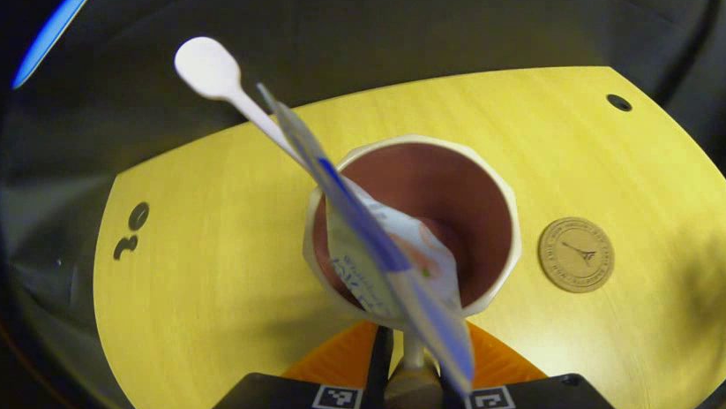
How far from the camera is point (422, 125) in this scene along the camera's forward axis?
0.34 m

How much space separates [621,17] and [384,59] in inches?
17.10

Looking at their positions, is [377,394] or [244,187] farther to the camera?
[244,187]

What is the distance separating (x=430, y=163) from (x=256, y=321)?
238 millimetres

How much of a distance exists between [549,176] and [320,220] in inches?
11.45

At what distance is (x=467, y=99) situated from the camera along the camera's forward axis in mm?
362

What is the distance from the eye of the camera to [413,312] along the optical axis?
7.9 centimetres

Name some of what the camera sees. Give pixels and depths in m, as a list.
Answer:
- cup (466, 197): 0.114 m
- light wood-grain desk (224, 282): 0.267 m
- coaster (575, 254): 0.218 m

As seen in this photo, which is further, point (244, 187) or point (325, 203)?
point (244, 187)

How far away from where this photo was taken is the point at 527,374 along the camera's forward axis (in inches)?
2.71

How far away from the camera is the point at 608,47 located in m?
0.30

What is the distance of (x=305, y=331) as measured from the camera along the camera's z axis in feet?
0.76

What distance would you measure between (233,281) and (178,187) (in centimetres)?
19.7

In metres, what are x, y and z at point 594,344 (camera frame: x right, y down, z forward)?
(0.204, 0.156, 0.166)

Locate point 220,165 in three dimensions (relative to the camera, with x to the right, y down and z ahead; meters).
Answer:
(-0.203, -0.058, 0.361)

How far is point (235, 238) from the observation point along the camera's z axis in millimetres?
294

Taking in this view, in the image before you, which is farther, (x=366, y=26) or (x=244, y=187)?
(x=244, y=187)

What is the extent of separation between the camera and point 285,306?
0.25 metres
